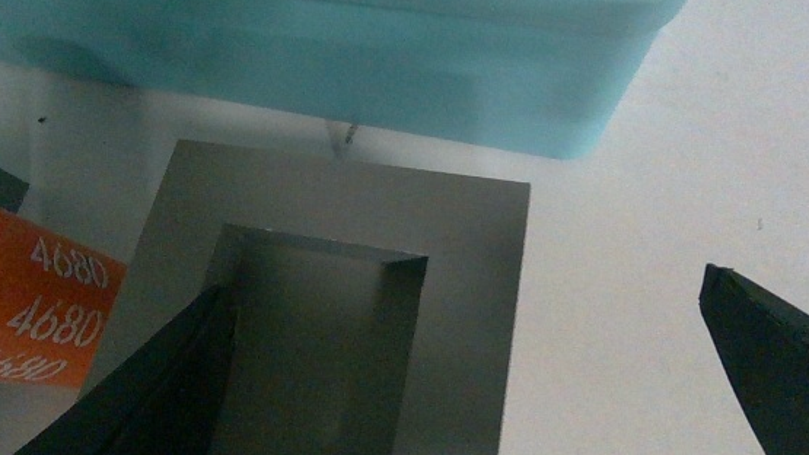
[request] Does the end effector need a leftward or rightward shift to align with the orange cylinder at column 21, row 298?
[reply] Left
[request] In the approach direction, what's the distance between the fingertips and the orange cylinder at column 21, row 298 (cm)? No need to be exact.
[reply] 4 centimeters
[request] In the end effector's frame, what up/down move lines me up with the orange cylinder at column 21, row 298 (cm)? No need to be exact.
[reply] 4 centimeters down
